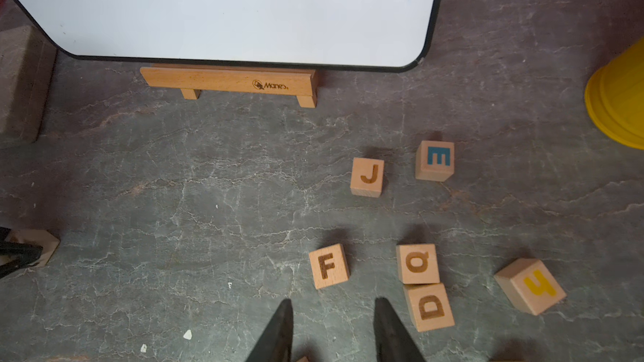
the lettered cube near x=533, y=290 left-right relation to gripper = right
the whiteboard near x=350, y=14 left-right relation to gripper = right
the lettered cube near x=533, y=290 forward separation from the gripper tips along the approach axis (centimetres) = 7
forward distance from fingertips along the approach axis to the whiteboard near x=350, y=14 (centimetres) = 18
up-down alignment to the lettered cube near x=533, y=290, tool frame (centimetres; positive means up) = -7
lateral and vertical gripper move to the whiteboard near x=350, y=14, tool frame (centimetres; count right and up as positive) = [1, 11]
